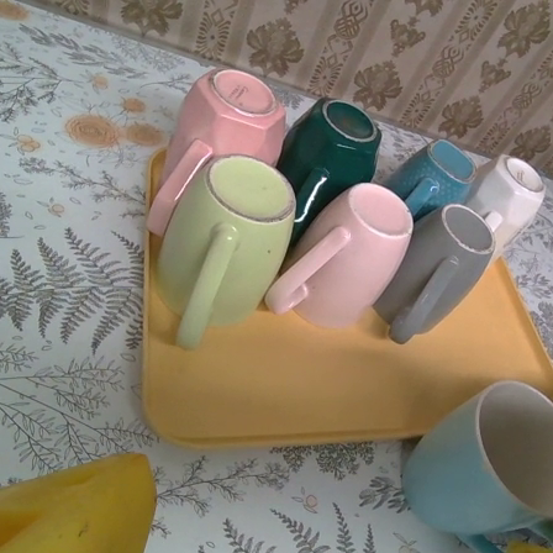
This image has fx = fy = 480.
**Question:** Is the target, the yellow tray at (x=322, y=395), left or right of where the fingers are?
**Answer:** Left.

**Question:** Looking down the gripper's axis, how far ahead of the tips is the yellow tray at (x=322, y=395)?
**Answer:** 22.0 cm.

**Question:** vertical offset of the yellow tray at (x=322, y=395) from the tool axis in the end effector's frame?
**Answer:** Down: 15.0 cm.

